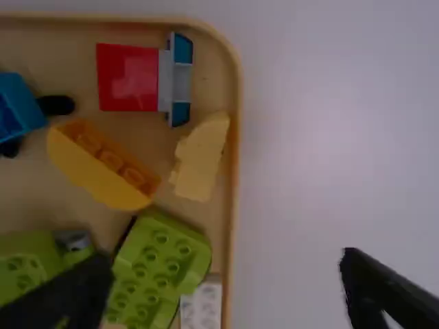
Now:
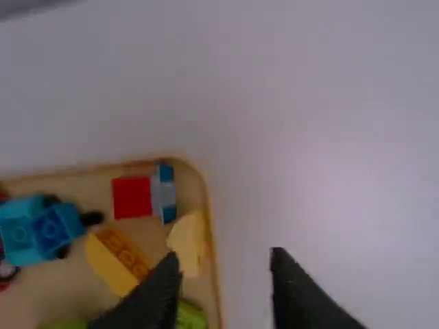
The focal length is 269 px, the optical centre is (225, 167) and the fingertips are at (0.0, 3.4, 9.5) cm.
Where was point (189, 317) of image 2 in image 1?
[195, 244]
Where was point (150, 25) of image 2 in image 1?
out of view
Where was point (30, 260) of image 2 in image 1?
out of view
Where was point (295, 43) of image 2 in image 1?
out of view
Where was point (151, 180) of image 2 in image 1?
[160, 56]
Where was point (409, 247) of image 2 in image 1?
out of view
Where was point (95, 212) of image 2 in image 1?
[63, 97]
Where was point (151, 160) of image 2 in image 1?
[155, 24]
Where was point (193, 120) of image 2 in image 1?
out of view
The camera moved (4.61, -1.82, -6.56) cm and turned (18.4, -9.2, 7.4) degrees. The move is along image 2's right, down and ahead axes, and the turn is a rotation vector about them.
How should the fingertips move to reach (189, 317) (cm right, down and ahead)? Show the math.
Same point in image 1: (195, 244)
Lens distortion: small
Corrected for the turn = (195, 244) rotated by (-18.4, 9.2, -7.4) degrees = (255, 352)
Disparity in x = 255 - 189 = 66 px
Pixels from centre = 255 - 225 = 30 px
Depth = (focal length · move right - pixels from centre · move ahead) / disparity = (269 · 4.61 - 30 · (-6.56)) / 66 = (1240.09 - (-196.8)) / 66 = 1436.89 / 66 = 21.8 cm
Right of the camera = (x - centre x) · depth / focal length = (189 - 225) · 21.8 / 269 = -2.9 cm
Down from the camera = (y - centre y) · depth / focal length = (317 - 167) · 21.8 / 269 = 12.2 cm
From the fingertips = (right, down, depth) - fingertips = (-2.9, 12.2, 21.8) - (0.0, 3.4, 9.5) = (-2.9, 8.8, 12.3) cm
Between the fingers? no
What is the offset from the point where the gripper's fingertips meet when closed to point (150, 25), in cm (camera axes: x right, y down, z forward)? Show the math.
Same point in image 1: out of view, so can't triangulate
Estimated depth ≈ 23.5 cm
Right of the camera ≈ -6.6 cm
Down from the camera ≈ -12.6 cm
From the fingertips = (right, down, depth) - fingertips = (-6.6, -12.6, 23.5) - (0.0, 3.4, 9.5) = (-6.6, -16.0, 14.0) cm
Between the fingers? no
